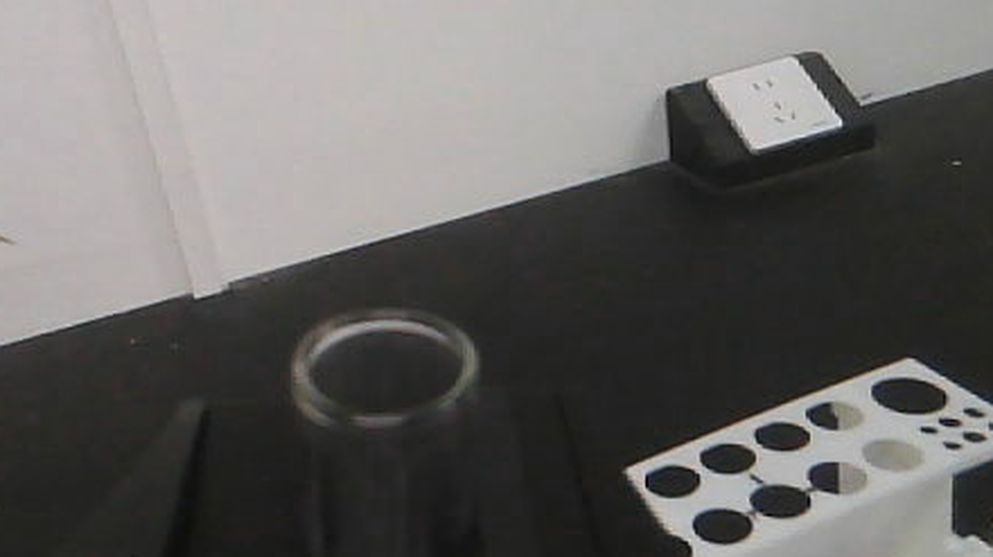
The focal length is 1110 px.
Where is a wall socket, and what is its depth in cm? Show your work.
Pixel: (770, 100)
Edges: (727, 117), (818, 90)
Span in the image = sqrt((818 - 727)**2 + (117 - 90)**2) = 95 px
Real span ~ 8.6 cm
Depth = focal length * real span / span in the image = 1110 * 8.6 / 95 = 100.5 cm
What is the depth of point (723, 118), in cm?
96.4
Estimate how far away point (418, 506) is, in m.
0.092
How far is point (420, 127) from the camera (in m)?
0.949
